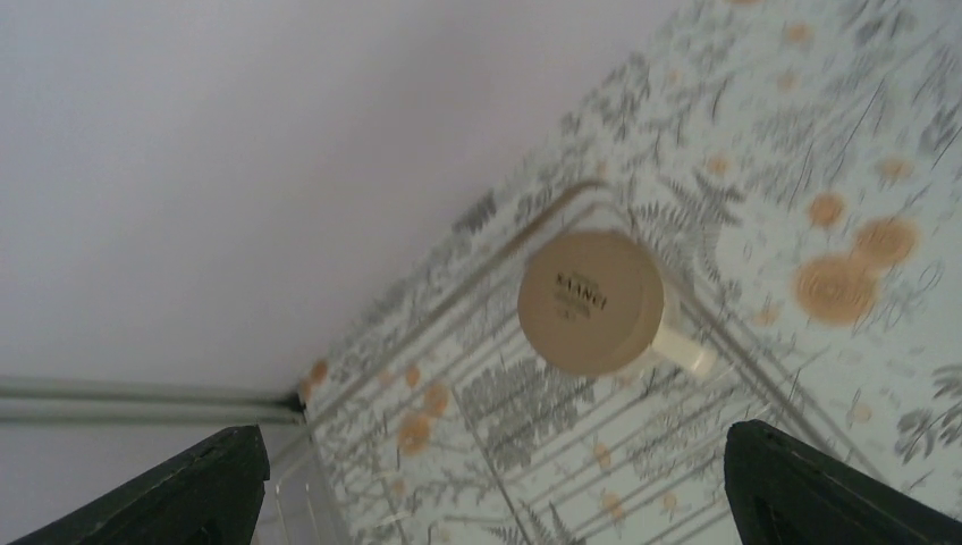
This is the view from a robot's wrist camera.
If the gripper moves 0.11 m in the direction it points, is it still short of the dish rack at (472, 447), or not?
yes
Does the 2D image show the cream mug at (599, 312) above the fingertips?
yes
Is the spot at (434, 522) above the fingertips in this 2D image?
no
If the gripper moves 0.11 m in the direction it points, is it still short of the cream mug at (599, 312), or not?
yes
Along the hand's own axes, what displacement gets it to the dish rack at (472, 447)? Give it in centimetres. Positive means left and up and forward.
(1.5, -25.4, 25.6)
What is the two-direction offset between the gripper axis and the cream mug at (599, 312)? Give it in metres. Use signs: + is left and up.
(-0.065, -0.074)
